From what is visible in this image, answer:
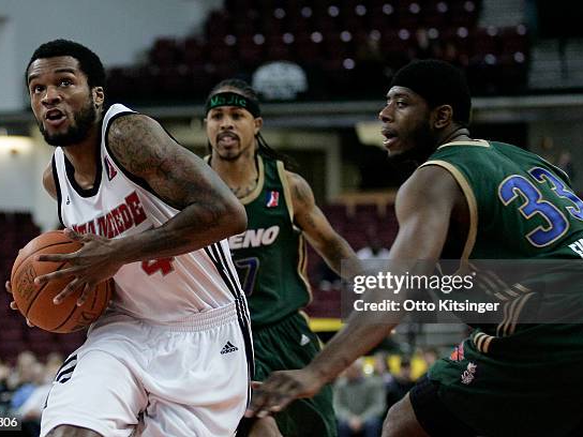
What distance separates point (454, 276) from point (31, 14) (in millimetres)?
33737

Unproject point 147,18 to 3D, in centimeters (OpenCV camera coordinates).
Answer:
(-314, -435, 4367)

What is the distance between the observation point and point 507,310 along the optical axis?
684 cm

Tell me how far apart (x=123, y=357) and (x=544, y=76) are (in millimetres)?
31773

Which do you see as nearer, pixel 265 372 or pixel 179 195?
pixel 179 195

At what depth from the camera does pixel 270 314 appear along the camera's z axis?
10.3m

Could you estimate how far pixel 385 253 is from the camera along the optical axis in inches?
1124

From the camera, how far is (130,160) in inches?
280

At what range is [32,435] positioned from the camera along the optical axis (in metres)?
17.0

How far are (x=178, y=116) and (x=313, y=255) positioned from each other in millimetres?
6418

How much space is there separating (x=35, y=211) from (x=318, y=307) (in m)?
12.8

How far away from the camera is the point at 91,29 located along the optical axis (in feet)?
137

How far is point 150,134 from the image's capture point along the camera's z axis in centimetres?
705

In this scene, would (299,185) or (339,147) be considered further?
(339,147)

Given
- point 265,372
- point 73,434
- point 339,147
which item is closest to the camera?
point 73,434

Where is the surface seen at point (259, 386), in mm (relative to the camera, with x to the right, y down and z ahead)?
(-95, 506, 6050)

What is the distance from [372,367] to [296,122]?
1607 centimetres

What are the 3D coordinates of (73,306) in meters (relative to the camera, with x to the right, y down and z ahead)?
(-0.78, 0.32, 7.19)

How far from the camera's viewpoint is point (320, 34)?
131ft

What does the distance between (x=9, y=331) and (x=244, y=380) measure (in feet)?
75.6

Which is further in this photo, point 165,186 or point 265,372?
point 265,372

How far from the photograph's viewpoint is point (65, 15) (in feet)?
135

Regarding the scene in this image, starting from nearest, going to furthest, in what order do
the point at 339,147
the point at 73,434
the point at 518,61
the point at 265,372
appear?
1. the point at 73,434
2. the point at 265,372
3. the point at 518,61
4. the point at 339,147
